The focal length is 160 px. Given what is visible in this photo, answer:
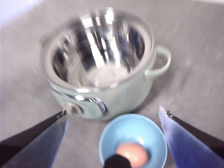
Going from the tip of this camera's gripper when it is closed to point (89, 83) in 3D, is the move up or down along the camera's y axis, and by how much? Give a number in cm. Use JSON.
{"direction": "up", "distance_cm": 2.5}

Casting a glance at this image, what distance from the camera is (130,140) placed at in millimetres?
333

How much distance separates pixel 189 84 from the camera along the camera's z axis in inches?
16.02

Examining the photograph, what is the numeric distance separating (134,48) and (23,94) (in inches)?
13.49

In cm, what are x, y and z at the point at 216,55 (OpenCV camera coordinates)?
(28.8, -8.0, 45.0)

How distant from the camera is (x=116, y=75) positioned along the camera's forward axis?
42.6 cm

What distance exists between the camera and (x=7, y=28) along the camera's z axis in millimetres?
700

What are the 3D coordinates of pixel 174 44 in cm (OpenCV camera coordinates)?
(18.9, -12.4, 50.1)

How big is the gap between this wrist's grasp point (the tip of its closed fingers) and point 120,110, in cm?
19.3

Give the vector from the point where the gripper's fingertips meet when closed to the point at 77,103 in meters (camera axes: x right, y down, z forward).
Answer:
(-0.069, 0.010, 0.159)

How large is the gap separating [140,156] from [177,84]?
0.21 m

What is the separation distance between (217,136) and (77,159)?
0.29m

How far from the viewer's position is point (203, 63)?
44.0 centimetres

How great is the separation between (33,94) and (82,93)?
25.2cm

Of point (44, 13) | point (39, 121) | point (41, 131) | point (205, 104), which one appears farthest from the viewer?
point (44, 13)

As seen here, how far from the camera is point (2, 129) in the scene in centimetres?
40.1

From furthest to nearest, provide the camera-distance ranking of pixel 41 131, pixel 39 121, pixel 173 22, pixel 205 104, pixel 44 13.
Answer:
pixel 44 13, pixel 173 22, pixel 39 121, pixel 205 104, pixel 41 131

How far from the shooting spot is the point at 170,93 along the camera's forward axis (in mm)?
399

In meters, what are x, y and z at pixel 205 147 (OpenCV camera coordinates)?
(0.044, 0.031, 0.077)

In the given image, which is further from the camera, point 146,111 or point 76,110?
point 146,111

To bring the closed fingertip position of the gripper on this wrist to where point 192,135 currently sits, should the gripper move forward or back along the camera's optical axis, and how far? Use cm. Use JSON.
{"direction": "back", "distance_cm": 4.4}

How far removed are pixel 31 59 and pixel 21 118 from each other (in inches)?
9.04

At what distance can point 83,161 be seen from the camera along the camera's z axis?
0.33 m

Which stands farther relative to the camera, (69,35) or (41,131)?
(69,35)

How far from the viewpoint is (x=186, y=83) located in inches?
16.13

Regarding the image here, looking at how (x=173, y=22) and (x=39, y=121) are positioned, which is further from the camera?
(x=173, y=22)

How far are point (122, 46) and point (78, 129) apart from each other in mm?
238
